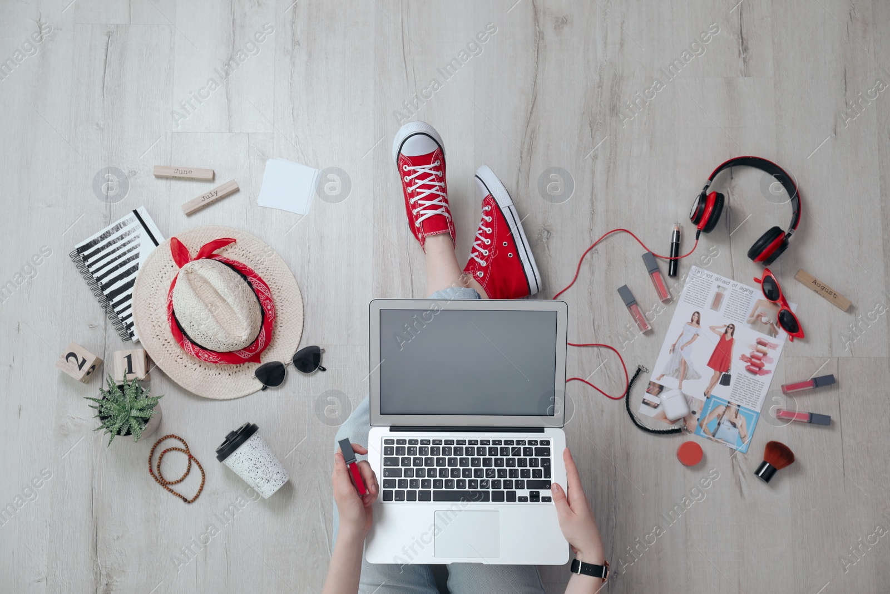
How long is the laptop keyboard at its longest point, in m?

The real-world length of the laptop keyboard comes to approximately 0.255 meters.

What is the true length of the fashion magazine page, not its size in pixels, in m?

The overall length of the fashion magazine page works out to 0.303 meters.

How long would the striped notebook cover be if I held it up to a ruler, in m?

Along its longest axis, the striped notebook cover measures 0.241 meters.

